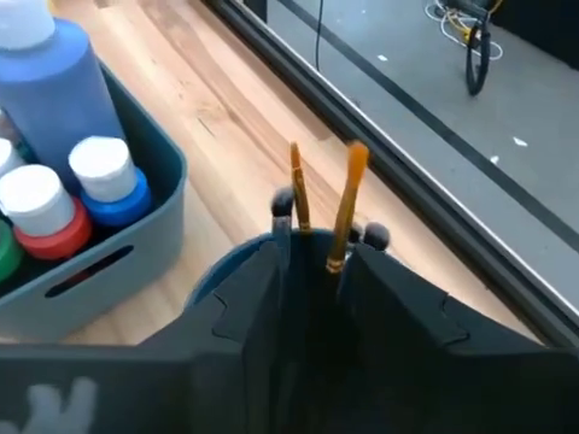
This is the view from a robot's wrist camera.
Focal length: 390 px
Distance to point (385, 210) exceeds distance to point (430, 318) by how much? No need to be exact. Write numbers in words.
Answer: nine inches
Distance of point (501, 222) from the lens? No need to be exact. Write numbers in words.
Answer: fifty-four inches
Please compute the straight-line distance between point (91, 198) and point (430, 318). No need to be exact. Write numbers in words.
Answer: seven inches
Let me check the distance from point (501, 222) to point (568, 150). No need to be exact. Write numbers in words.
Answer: twenty-one inches
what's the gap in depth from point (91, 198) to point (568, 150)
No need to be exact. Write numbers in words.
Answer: fifty-five inches
